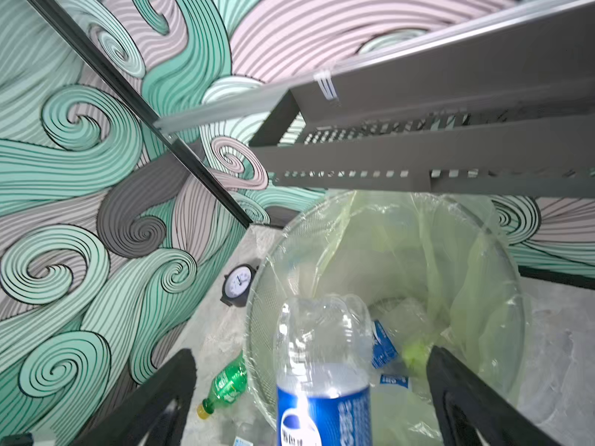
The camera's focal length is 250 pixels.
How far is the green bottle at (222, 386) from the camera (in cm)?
48.3
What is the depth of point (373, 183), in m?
0.242
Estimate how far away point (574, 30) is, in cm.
19.1
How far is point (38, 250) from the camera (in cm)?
52.3
